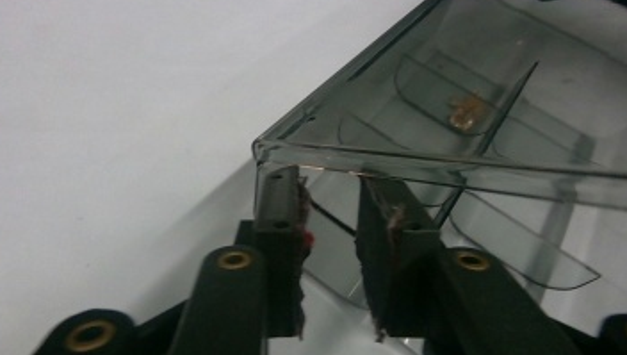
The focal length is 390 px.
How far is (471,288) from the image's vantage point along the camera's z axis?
0.215 feet

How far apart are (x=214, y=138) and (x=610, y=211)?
0.185 m

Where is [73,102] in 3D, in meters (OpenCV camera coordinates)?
(-0.117, -0.036, 0.182)

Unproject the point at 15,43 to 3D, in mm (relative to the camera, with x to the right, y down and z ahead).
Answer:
(-159, -71, 197)

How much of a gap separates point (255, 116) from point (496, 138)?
0.131 metres

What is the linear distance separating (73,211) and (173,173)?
0.042m

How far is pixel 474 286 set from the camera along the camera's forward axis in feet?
0.216

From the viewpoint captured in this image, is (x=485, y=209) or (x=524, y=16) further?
(x=524, y=16)

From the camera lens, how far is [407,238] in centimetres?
7.7

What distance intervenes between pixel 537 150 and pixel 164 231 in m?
0.199

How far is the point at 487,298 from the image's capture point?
0.063 metres

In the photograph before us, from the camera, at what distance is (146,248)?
148 mm

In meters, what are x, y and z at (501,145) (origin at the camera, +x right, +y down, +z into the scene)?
(0.101, -0.017, 0.215)

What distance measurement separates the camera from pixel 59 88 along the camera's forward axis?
185mm

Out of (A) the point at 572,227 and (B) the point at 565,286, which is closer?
(B) the point at 565,286

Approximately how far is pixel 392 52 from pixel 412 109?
1.65 inches

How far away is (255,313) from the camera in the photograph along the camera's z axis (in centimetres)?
5.8

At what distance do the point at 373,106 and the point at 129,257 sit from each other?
0.141 m

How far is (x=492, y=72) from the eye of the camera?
24.5 cm

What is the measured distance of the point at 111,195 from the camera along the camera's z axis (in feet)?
0.516

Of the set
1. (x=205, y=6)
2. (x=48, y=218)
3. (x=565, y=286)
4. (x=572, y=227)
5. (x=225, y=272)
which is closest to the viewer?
(x=225, y=272)

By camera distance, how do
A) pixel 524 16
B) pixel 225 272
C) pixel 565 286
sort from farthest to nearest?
pixel 524 16
pixel 565 286
pixel 225 272

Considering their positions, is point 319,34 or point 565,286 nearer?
point 565,286
